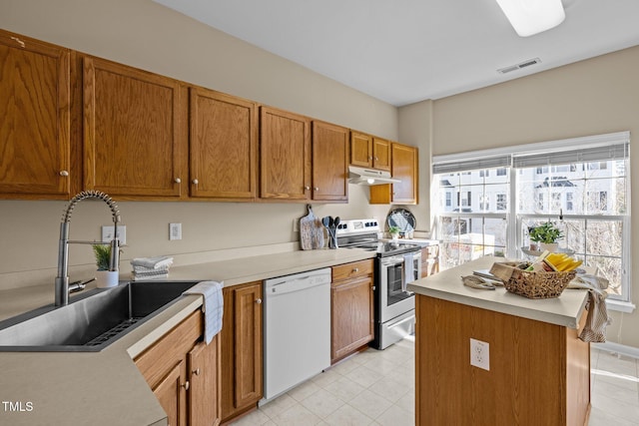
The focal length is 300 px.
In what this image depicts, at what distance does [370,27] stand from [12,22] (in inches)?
87.6

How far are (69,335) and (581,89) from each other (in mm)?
4320

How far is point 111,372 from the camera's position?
30.1 inches

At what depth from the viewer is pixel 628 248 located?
9.07 ft

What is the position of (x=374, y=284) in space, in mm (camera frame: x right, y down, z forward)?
(513, 665, 2814)

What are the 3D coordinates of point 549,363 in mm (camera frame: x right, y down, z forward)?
(912, 597, 1205)

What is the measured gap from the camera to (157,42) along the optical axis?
2109 mm

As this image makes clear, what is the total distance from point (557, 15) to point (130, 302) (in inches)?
130

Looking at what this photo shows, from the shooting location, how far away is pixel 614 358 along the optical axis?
2689 millimetres

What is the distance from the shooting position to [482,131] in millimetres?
3613

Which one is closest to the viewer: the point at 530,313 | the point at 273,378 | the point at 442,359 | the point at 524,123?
the point at 530,313

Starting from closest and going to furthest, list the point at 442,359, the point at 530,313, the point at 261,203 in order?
the point at 530,313, the point at 442,359, the point at 261,203

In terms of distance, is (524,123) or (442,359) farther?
(524,123)

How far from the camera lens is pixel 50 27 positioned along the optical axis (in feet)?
5.65

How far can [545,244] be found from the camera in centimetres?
213

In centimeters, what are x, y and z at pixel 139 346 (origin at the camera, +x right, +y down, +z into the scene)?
(-56, 41, 94)

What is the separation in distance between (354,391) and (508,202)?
270 centimetres

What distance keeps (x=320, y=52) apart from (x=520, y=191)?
2632mm

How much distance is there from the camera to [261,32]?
2457 mm

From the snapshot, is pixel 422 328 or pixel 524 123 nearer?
pixel 422 328

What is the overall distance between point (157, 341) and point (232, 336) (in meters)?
0.78

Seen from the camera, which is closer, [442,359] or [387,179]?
[442,359]

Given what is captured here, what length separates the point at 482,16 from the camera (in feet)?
7.39
